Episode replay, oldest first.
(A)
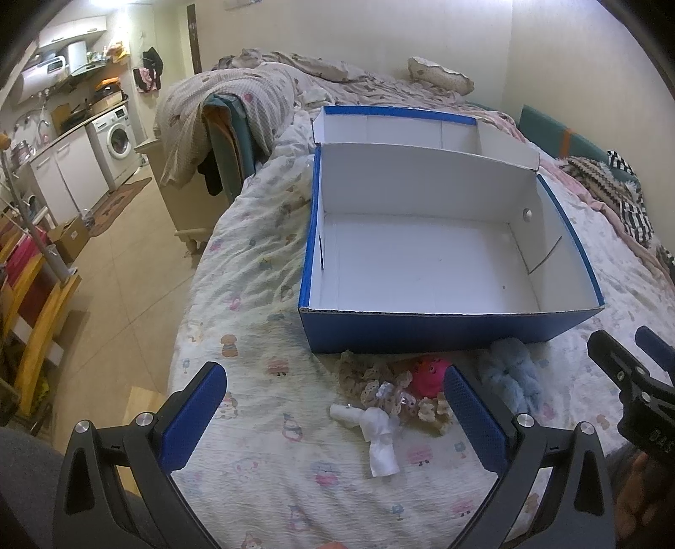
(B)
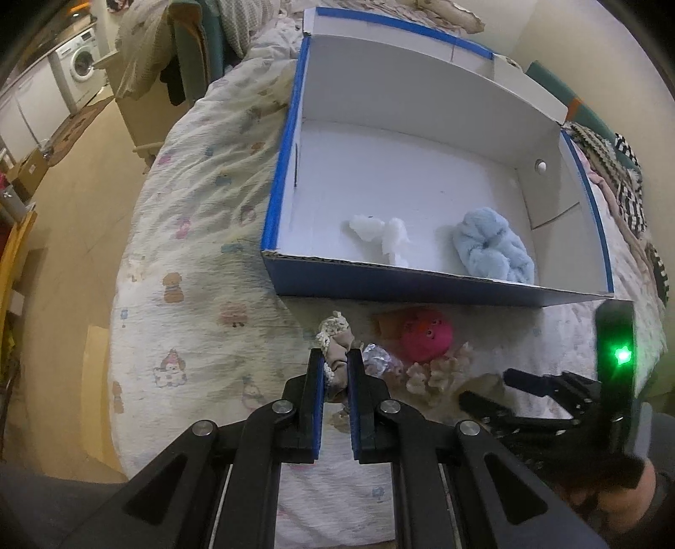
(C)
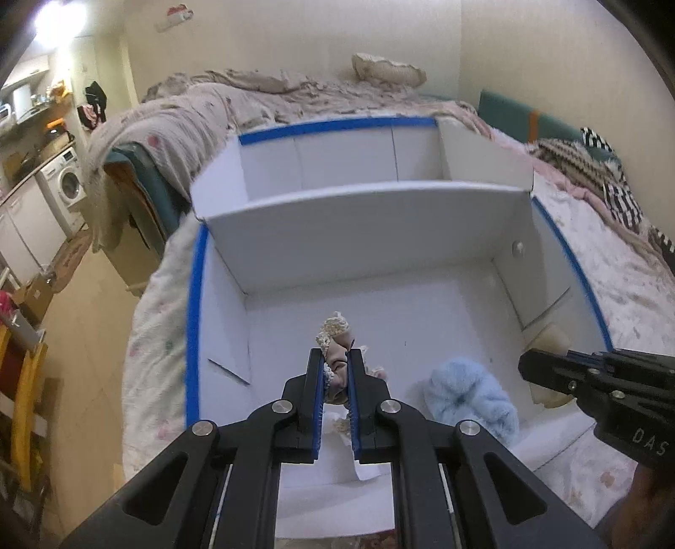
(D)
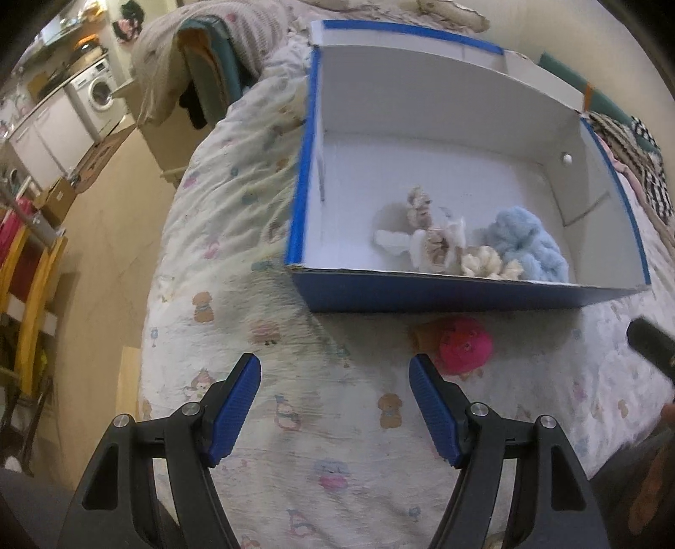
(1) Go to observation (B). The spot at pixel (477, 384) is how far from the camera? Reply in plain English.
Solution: The camera is separated from the spot at pixel (477, 384) by 21.6 cm.
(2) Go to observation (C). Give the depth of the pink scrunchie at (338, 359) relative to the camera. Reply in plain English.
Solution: The depth of the pink scrunchie at (338, 359) is 11.4 cm.
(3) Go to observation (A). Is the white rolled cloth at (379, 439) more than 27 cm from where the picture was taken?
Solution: no
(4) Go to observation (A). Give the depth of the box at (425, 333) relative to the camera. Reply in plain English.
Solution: The image puts the box at (425, 333) at a depth of 21.2 cm.
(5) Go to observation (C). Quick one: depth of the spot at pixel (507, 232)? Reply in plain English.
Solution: Looking through the camera, the spot at pixel (507, 232) is about 26.6 cm away.
